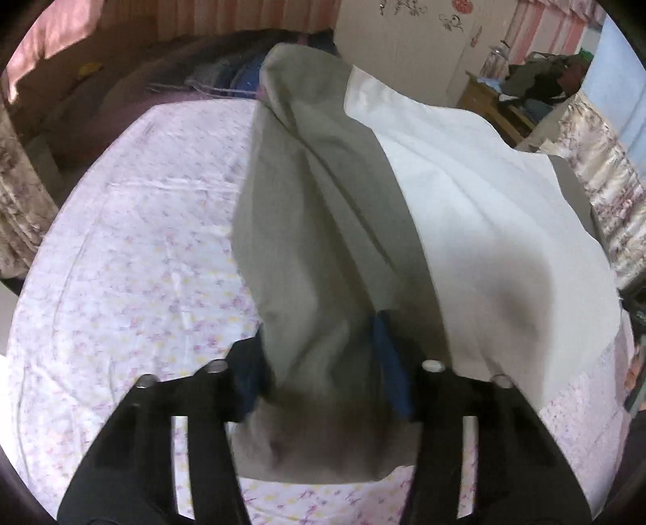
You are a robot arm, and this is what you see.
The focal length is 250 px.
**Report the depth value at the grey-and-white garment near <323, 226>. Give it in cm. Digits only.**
13.4

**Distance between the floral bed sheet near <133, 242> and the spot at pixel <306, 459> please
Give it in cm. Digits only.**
17.6

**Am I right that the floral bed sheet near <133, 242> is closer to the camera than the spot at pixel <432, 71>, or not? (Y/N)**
Y

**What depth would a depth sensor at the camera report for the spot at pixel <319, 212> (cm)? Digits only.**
13.9

